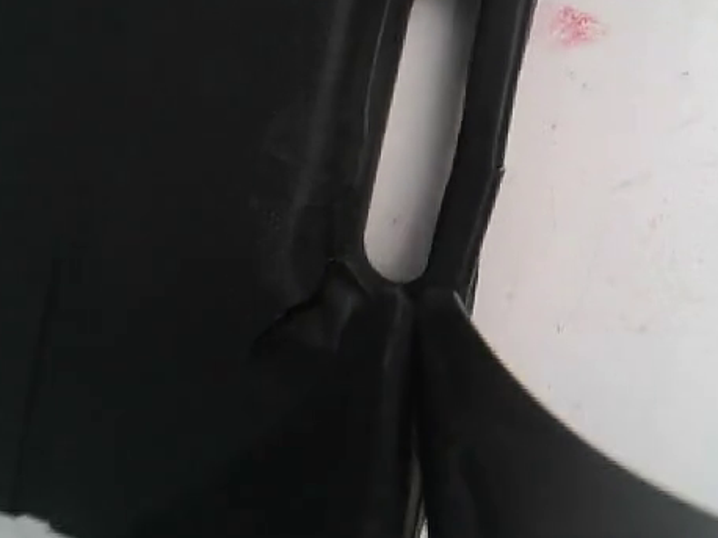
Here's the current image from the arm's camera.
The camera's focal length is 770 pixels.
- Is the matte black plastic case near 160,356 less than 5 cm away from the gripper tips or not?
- No
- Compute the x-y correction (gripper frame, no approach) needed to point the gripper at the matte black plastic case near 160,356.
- Left 6.9 cm / down 5.1 cm
